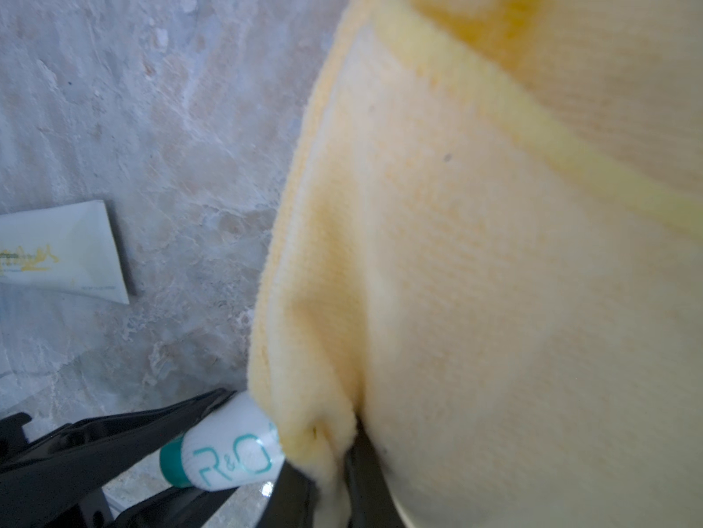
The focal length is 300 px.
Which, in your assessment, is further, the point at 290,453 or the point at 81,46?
the point at 81,46

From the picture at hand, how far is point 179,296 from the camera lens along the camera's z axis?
14.0cm

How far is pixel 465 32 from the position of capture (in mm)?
62

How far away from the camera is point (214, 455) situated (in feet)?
0.381

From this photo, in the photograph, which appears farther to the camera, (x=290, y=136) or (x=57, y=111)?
(x=57, y=111)

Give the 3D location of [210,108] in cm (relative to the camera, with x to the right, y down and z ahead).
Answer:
(-5.2, -5.3, 10.6)

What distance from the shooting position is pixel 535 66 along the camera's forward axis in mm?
63

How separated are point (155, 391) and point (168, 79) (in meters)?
0.157

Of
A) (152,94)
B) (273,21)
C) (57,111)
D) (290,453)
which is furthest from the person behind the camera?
(57,111)

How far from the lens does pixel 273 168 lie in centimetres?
10.4

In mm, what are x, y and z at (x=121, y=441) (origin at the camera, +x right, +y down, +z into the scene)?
(-90, 64, 111)

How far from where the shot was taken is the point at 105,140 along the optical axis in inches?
5.07

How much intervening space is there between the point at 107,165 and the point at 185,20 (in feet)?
0.243

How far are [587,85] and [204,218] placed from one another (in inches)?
4.96

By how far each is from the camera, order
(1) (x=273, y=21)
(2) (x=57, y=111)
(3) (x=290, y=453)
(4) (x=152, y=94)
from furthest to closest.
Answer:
(2) (x=57, y=111), (4) (x=152, y=94), (1) (x=273, y=21), (3) (x=290, y=453)

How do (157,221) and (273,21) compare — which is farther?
(157,221)

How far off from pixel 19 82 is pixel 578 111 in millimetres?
231

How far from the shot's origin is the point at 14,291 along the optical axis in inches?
7.94

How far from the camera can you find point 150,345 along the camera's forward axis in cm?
16.0

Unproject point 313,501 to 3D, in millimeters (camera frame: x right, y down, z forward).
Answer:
(-8, 49, 65)

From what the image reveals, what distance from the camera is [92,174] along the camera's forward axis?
0.454ft

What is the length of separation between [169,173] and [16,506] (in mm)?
121

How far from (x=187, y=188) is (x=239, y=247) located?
3.2cm
